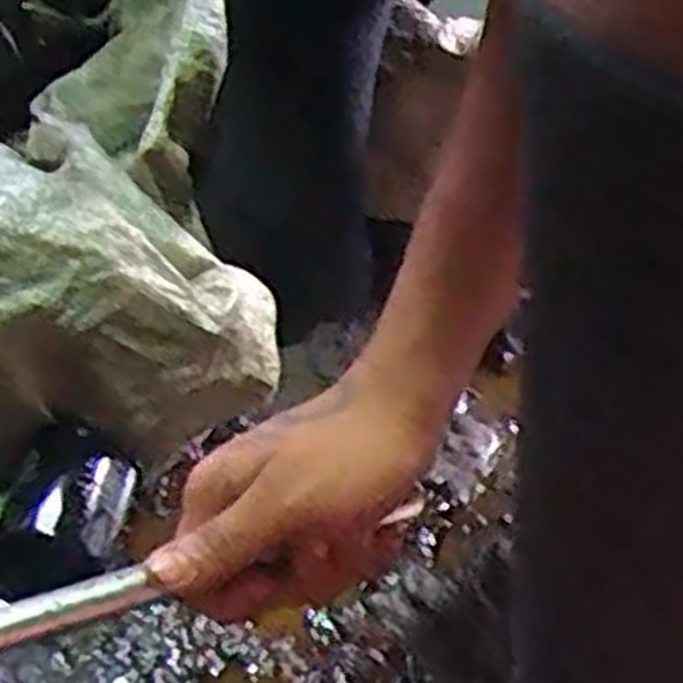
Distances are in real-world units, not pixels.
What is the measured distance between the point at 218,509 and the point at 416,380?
0.09 metres

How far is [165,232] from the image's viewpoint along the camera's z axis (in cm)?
60.7

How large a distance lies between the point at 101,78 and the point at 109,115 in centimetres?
2.8

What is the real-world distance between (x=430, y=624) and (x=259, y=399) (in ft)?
0.51

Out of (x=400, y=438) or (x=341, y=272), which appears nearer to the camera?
(x=400, y=438)

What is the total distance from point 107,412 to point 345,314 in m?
0.23

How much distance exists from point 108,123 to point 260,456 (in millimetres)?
346

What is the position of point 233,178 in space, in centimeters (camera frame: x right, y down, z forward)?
(-6.8, -10.3, 66.4)

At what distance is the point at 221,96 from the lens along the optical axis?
0.64m

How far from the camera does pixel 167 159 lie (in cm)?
59.6

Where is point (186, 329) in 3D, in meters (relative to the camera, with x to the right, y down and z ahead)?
(-0.080, -0.006, 0.542)

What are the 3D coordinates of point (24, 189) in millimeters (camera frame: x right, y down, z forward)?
(-158, -76, 515)

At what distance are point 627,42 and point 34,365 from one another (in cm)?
41.3

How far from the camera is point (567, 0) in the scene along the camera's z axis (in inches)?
6.49

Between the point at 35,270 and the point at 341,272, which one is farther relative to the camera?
the point at 341,272

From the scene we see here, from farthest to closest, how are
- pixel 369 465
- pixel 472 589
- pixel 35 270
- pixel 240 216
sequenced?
1. pixel 240 216
2. pixel 472 589
3. pixel 35 270
4. pixel 369 465

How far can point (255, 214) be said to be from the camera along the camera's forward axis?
2.239 ft

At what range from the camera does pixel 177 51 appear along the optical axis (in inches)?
24.09

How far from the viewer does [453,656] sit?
56.6 centimetres

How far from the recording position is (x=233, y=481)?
1.305 ft

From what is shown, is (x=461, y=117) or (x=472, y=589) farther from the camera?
(x=472, y=589)

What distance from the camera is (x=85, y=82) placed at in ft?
2.25

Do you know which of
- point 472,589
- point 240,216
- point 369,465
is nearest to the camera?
point 369,465
